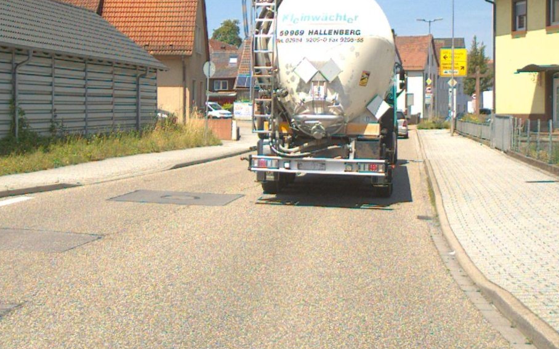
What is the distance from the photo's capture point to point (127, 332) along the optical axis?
280 inches

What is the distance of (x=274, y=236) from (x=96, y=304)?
16.7 ft

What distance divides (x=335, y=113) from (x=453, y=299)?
790cm

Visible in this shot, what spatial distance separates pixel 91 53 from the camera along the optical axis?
101 feet

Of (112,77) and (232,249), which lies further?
(112,77)

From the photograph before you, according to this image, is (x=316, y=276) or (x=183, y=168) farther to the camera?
(x=183, y=168)

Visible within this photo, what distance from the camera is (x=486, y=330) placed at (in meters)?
7.58

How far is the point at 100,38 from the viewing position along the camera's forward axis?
114 ft

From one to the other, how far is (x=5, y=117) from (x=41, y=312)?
18.2 metres

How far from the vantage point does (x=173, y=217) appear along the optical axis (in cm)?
1486

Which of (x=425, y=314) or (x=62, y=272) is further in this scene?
(x=62, y=272)

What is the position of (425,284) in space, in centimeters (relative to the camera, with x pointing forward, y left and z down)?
(964, -139, 100)

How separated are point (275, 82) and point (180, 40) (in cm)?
3293

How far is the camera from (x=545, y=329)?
7.20 m

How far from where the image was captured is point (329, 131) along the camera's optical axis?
16.7m

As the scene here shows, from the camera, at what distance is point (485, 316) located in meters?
8.21

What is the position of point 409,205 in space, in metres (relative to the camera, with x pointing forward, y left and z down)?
(17.87, -2.30, 0.52)

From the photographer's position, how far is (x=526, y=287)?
9.08 meters

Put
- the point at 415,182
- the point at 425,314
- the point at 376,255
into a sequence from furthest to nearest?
the point at 415,182 → the point at 376,255 → the point at 425,314

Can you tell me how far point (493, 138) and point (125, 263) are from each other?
30290mm

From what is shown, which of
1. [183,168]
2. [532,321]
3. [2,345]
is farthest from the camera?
[183,168]

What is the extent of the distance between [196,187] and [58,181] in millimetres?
2895

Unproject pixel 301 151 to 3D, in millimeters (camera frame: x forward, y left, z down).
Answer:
(16844, -372, -373)
